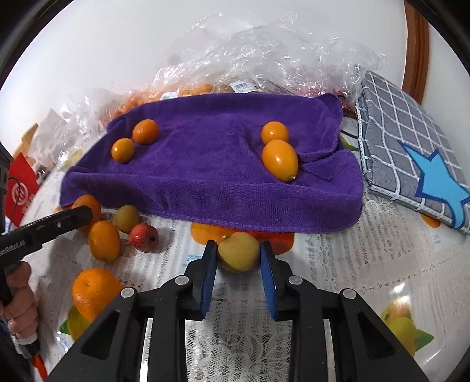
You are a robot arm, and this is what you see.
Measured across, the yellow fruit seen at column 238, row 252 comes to 2.6 cm.
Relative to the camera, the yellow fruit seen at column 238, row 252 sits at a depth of 10.5 cm.
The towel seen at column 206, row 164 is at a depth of 18.9 cm.
